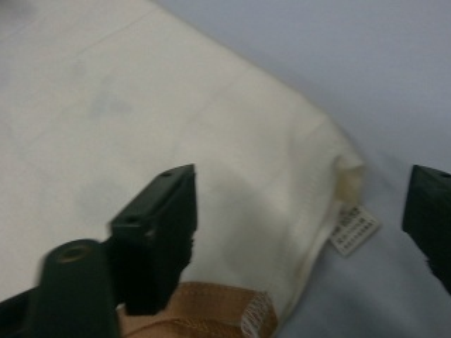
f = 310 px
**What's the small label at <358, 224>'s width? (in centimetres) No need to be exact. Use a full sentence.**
The small label at <358, 224> has a width of 1 centimetre.

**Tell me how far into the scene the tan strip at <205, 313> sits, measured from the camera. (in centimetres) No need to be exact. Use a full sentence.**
The distance between the camera and the tan strip at <205, 313> comes out to 10 centimetres.

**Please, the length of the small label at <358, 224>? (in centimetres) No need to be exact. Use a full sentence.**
Tip to tip, the small label at <358, 224> measures about 2 centimetres.

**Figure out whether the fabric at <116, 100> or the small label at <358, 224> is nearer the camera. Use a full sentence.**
Between the small label at <358, 224> and the fabric at <116, 100>, the one closer to the camera is the small label.

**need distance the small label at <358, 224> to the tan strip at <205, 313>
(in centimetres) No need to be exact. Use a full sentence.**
distance from the small label at <358, 224> to the tan strip at <205, 313> is roughly 6 centimetres

